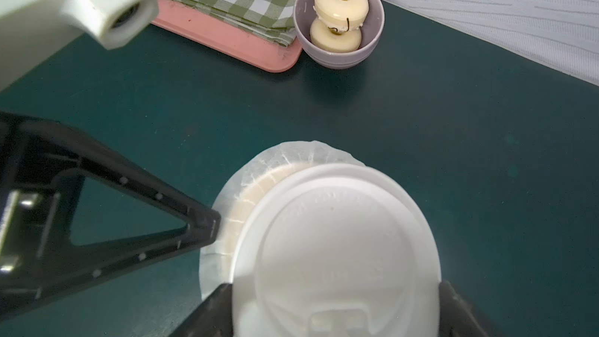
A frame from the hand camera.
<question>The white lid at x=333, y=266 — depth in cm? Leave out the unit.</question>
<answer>10.2</answer>
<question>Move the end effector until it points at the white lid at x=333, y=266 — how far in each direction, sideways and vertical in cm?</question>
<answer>right: 0.2 and up: 0.6</answer>
